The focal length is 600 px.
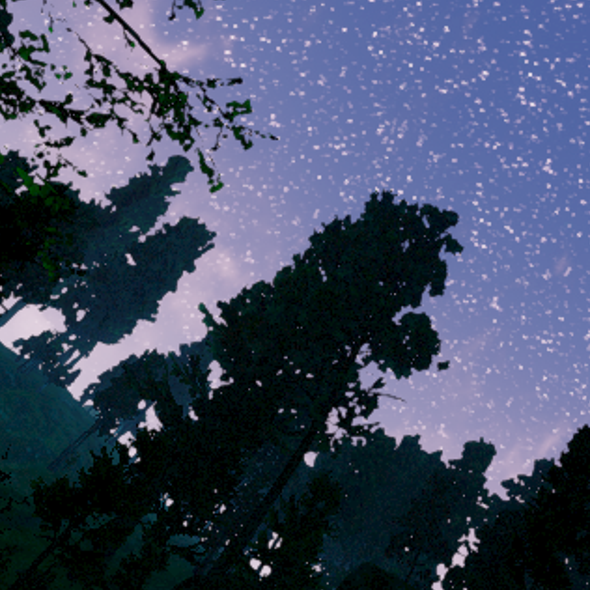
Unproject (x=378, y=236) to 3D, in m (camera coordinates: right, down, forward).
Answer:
(11.21, -7.12, 75.44)

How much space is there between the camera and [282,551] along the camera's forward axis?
49483 millimetres

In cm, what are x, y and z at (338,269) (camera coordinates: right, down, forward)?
(640, -291, 7712)

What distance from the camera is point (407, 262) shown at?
7594cm

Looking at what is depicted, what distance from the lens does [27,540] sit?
63.3m

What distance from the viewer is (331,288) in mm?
67521

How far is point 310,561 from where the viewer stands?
53.6 metres

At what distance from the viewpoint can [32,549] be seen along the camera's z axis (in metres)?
60.6

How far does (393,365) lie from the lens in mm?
73322

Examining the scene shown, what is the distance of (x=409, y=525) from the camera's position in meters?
73.9

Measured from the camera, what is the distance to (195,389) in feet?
268
